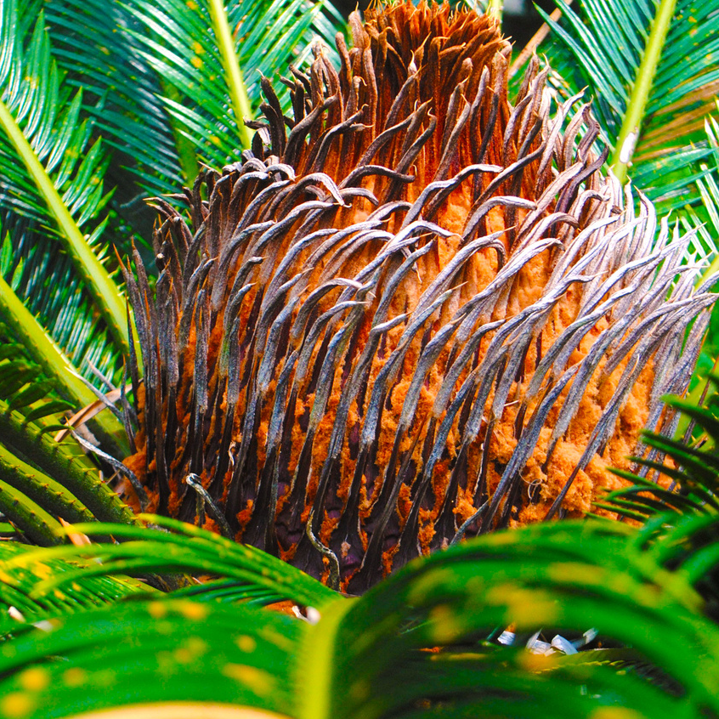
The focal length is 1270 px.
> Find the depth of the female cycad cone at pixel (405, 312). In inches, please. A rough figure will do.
31 in
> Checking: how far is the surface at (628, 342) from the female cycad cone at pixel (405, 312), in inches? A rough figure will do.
5 in
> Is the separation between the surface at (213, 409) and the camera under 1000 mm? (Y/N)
Y
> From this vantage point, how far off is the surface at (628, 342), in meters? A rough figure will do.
0.78 m
